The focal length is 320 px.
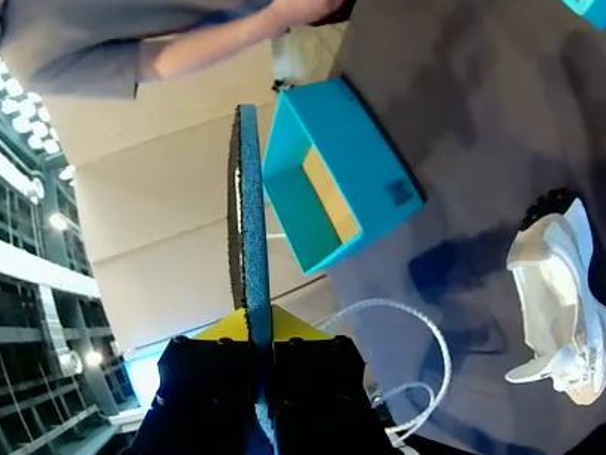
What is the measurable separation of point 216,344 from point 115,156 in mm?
2418

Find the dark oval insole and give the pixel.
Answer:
[244, 198]

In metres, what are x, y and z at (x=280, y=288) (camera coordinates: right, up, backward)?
(-0.150, -0.425, -2.180)

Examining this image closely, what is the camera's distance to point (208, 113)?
2286 millimetres

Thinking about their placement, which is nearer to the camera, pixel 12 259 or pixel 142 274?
pixel 142 274

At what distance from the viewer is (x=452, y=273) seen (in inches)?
20.48

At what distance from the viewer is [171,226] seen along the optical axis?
2029mm

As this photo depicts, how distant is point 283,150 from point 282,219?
7.36 inches

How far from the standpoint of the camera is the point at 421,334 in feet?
2.202

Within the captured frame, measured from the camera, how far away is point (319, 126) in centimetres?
52.4

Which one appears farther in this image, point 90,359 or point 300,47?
point 90,359

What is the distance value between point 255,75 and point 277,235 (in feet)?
4.212

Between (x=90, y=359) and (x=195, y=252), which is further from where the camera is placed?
(x=90, y=359)

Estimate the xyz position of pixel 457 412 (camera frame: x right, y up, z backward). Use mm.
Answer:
(388, -458, -610)

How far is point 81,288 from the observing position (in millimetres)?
4727

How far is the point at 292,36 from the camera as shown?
6.650 ft

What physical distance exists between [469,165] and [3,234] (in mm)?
6230

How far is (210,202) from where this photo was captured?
84.48 inches
